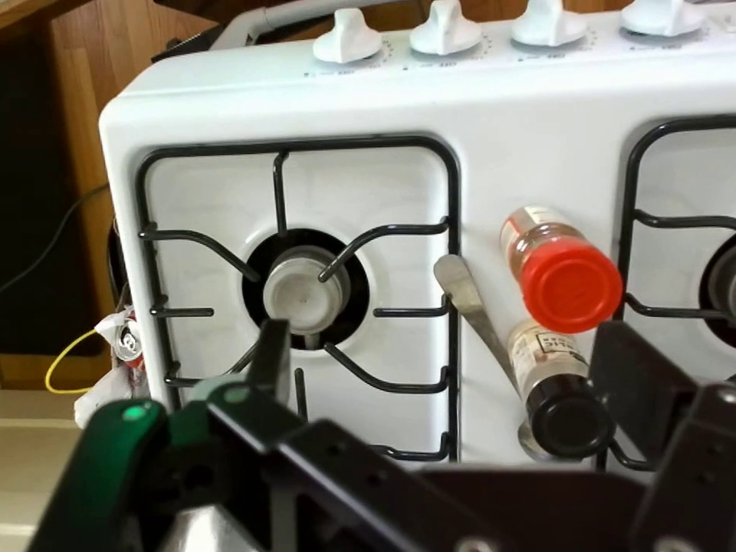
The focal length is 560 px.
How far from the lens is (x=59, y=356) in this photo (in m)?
1.593

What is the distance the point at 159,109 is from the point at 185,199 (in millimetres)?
65

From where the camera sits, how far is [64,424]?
1.431 meters

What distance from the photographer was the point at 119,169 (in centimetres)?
39.4

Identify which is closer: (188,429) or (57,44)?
(188,429)

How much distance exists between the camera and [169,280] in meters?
0.429

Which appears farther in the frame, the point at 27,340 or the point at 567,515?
the point at 27,340

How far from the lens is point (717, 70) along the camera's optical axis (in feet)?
1.123

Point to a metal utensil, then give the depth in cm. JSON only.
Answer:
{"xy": [469, 299], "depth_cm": 39.2}

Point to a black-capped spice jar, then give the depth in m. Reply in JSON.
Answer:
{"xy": [570, 413], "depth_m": 0.307}

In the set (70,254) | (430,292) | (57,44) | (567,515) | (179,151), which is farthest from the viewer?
(70,254)

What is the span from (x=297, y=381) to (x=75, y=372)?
1484 mm

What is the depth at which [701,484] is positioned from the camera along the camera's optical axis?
0.286 ft

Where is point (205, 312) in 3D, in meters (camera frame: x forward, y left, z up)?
(0.436, 0.129, -0.029)

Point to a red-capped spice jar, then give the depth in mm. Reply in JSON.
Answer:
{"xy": [570, 283], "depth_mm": 274}

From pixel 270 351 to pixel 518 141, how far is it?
276mm

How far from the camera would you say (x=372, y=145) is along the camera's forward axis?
371mm

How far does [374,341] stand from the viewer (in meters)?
0.439

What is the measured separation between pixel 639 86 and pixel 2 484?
4.622 feet

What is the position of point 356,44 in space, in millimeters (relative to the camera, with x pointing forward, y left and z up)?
(390, 9, 160)
